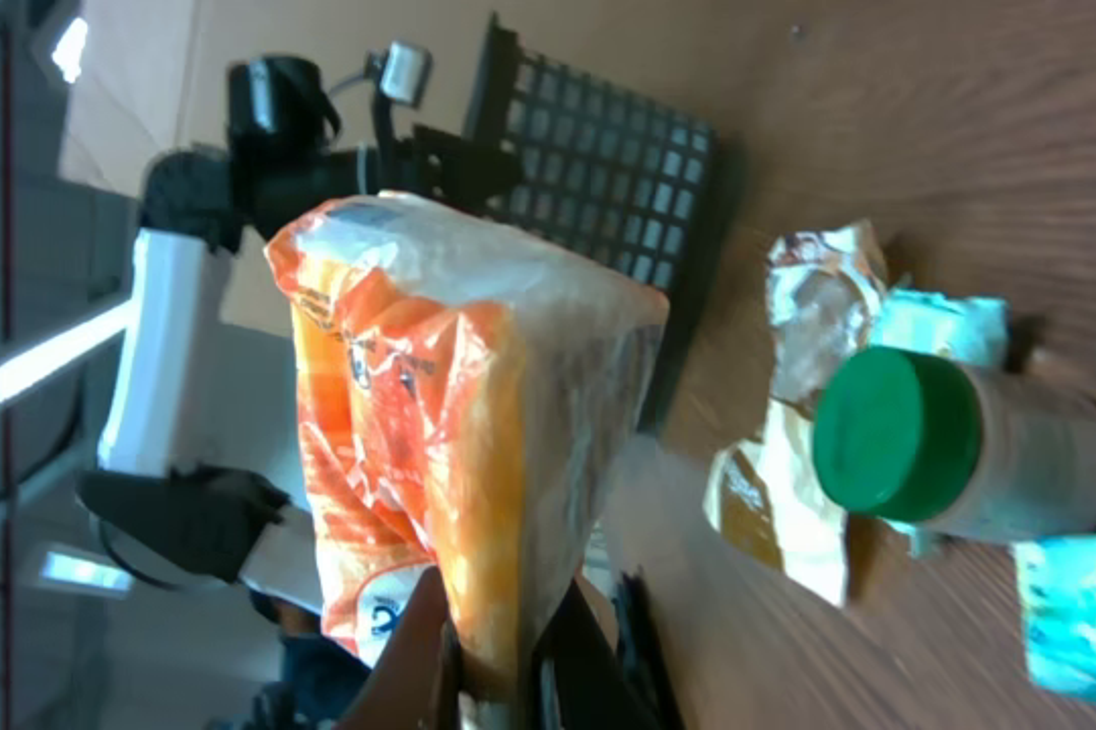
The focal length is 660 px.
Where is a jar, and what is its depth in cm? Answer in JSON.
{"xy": [969, 453], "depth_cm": 22.2}
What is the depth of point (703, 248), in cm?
70.4
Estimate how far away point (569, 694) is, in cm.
6.2
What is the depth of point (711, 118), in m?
0.784
